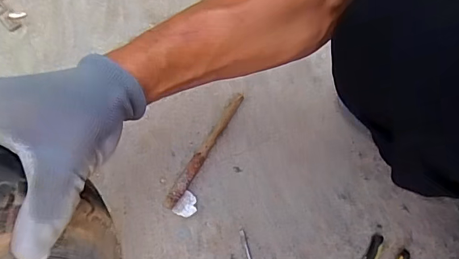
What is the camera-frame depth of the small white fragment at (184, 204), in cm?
55.5
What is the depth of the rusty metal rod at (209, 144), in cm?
57.6
